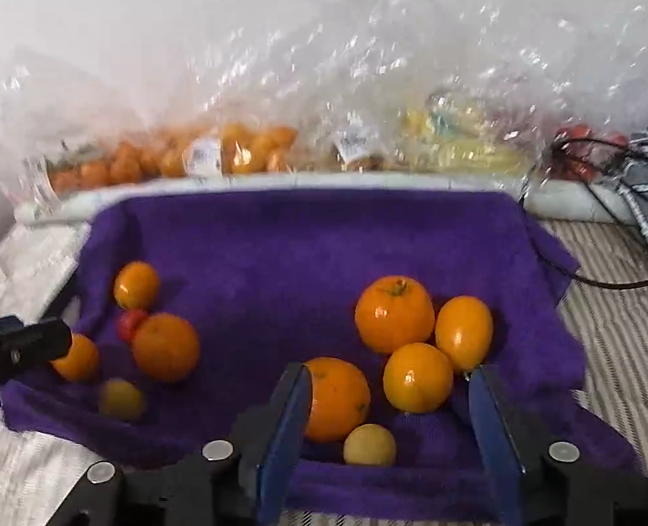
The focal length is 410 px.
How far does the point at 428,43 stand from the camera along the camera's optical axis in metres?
0.322

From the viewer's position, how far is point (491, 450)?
83 mm

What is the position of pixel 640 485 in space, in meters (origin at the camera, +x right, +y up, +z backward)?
(0.063, -0.047, -0.055)

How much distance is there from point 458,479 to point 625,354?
0.483ft

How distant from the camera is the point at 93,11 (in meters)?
0.385

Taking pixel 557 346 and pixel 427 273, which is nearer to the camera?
pixel 557 346

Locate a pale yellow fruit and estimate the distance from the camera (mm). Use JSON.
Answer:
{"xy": [368, 444], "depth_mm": 162}

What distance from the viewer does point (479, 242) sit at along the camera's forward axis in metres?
0.262

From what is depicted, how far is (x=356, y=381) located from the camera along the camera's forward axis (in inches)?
7.11

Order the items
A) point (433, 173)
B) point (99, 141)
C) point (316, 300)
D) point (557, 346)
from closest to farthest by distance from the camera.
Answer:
point (557, 346)
point (316, 300)
point (433, 173)
point (99, 141)

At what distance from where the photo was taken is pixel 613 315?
217 millimetres

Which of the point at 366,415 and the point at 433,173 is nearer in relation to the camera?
the point at 366,415

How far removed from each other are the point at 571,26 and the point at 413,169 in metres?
0.272

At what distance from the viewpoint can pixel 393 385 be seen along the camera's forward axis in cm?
18.4

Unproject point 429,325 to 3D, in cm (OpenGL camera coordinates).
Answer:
(5.4, -3.2, -20.3)

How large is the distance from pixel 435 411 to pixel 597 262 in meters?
0.180

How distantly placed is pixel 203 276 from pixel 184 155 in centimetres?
18.2

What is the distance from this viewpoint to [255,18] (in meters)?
0.371
